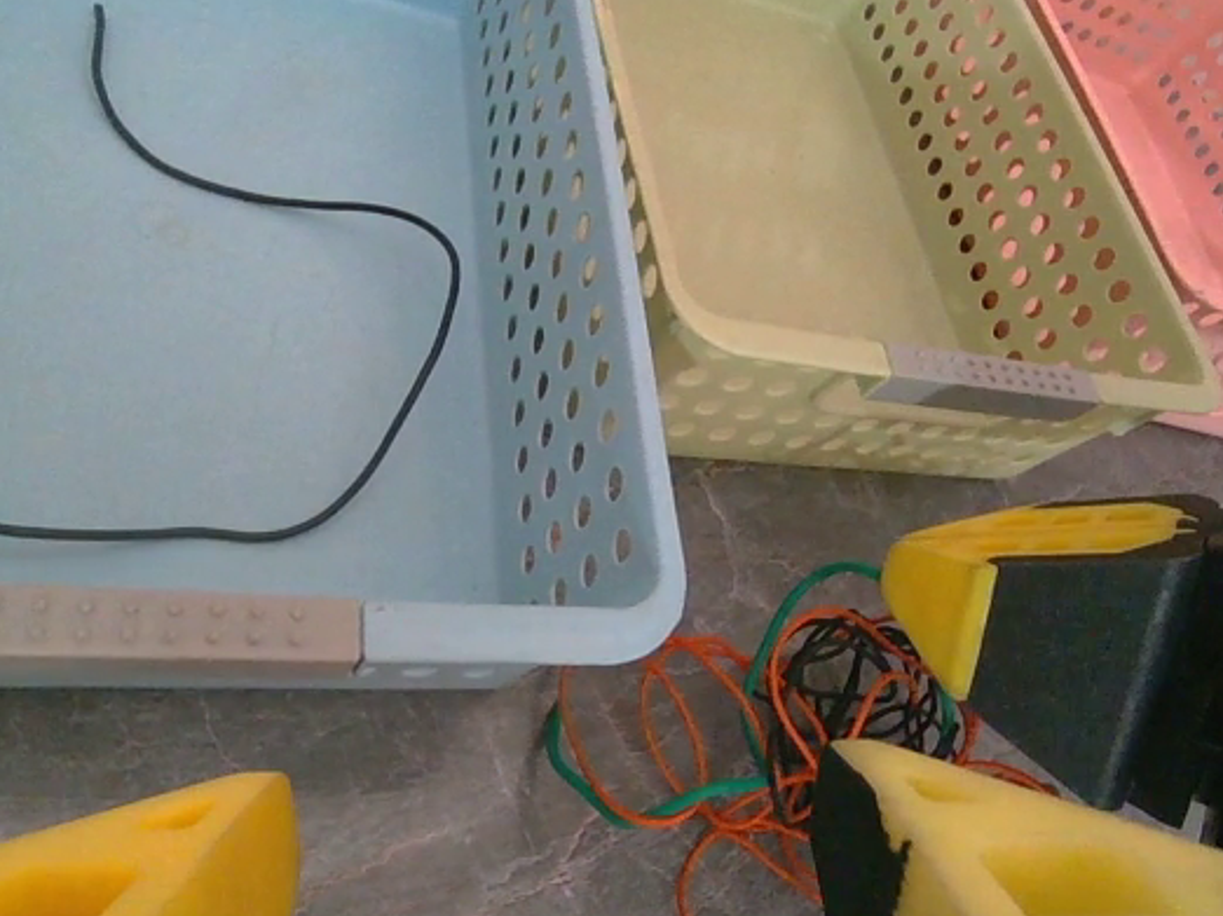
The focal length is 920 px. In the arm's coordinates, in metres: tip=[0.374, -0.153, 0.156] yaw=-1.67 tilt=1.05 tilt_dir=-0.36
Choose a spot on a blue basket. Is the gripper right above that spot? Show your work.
Blue basket: at (603, 310)
Spot straight below the gripper: (303, 909)
Gap right in the picture ≈ 0.042 m
Gap up in the picture ≈ 0.126 m
Picture right, in the arm's axes = (cos(yaw), sin(yaw)) = (cos(-1.67), sin(-1.67)) = (-0.099, -0.995)
Picture up, in the arm's axes = (-sin(yaw), cos(yaw)) = (0.995, -0.099)
Move = gap right × picture right + gap up × picture up = 0.042 × (-0.099, -0.995) + 0.126 × (0.995, -0.099) = (0.121, -0.054) m
New position = tip + move = (0.374, -0.153) + (0.121, -0.054) = (0.495, -0.207) m
Length of the move = √(0.121² + (-0.054)²) = 0.133 m
Lined up (within 0.02 m)? 0.133 ≥ 0.02, so no
